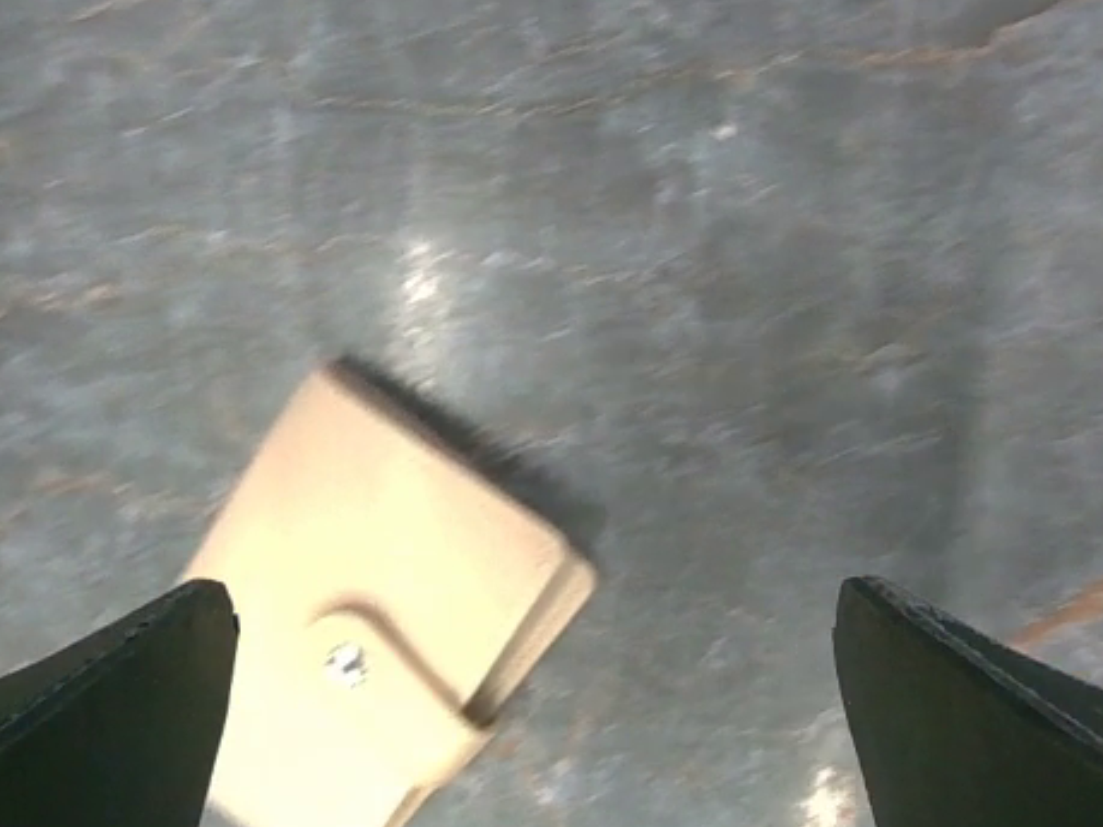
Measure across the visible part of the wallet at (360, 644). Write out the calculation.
Physical span ~ 8.1 cm
Endpoints: (209, 531), (486, 739)
Apparent span = sqrt((486 - 209)**2 + (739 - 531)**2) = 346 px
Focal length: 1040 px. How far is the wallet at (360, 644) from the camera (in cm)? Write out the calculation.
Depth = focal length * physical span / apparent span = 1040 * 8.1 / 346 = 24.3 cm
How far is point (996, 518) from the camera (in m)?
0.216
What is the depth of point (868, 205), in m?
0.212
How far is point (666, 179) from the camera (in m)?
0.220
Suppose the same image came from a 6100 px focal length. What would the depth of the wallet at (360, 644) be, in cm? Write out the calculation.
Depth = focal length * physical span / apparent span = 6100 * 8.1 / 346 = 142.8 cm
